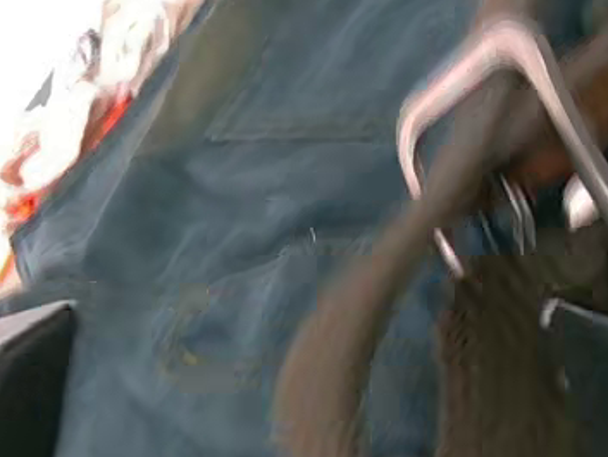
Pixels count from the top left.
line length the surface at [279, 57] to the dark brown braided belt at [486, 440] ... 241 mm
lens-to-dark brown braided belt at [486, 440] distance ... 100 mm
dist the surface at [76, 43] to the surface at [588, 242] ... 482 mm
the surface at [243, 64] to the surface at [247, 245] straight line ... 133 mm
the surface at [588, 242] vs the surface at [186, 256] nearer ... The surface at [588, 242]
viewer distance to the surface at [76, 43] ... 515 mm
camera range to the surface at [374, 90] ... 239 mm
